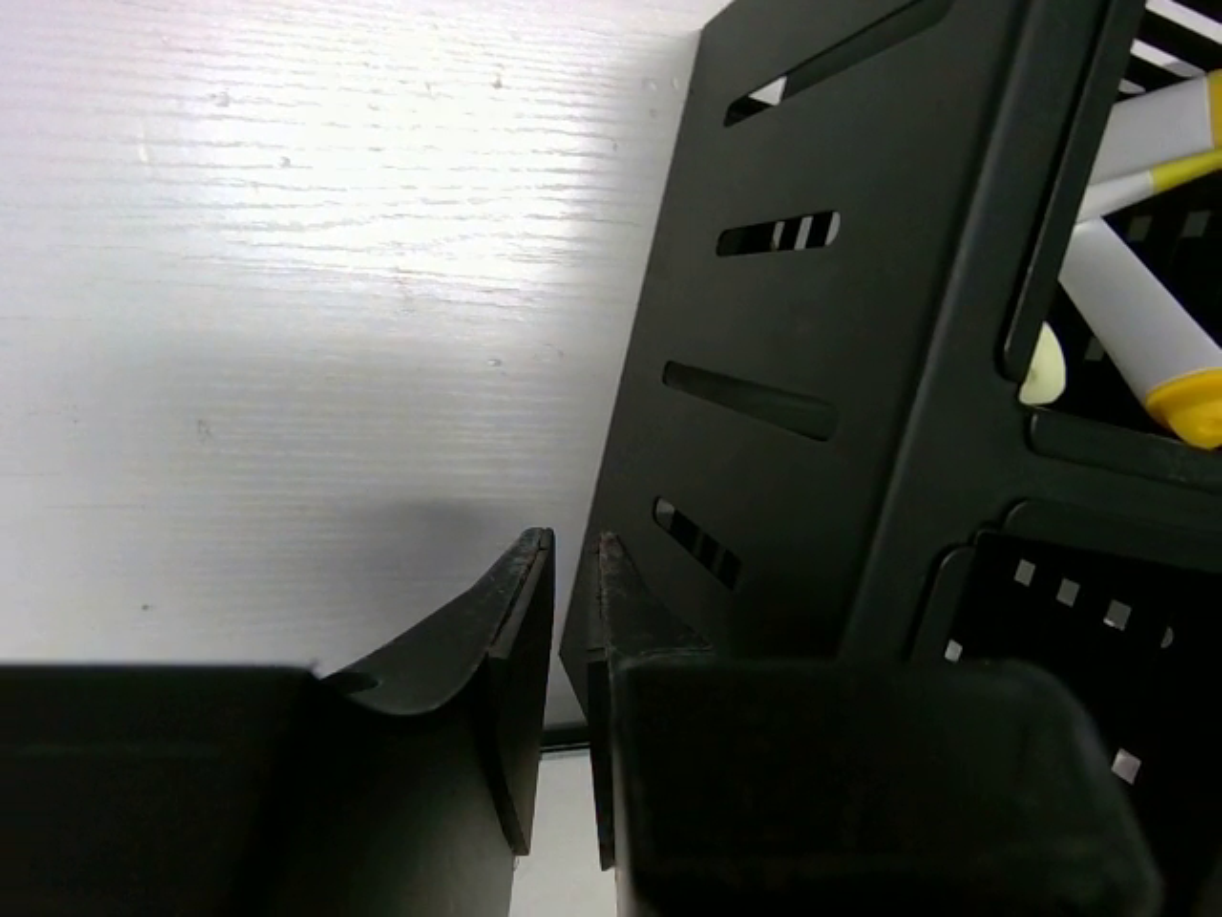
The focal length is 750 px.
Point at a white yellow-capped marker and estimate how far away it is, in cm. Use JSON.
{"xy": [1165, 125], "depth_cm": 13.2}
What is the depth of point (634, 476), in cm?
19.8
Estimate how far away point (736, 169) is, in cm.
17.0
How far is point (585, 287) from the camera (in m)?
0.217
